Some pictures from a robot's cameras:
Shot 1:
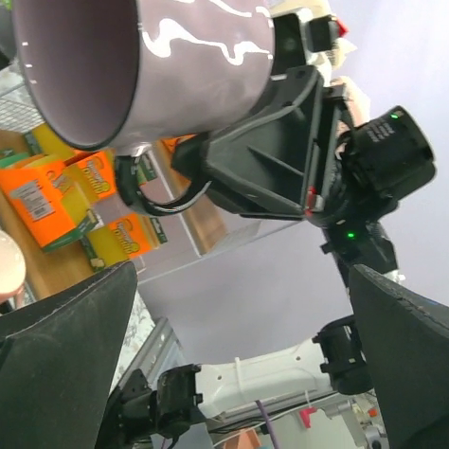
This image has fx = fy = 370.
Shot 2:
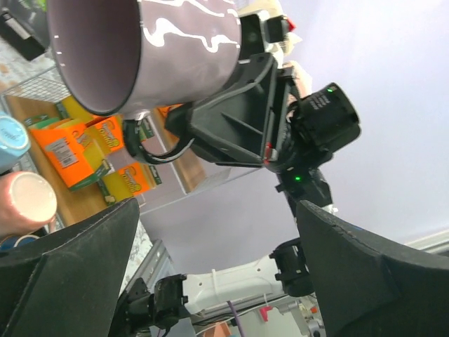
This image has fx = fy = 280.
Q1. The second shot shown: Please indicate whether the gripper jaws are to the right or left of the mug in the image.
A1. Right.

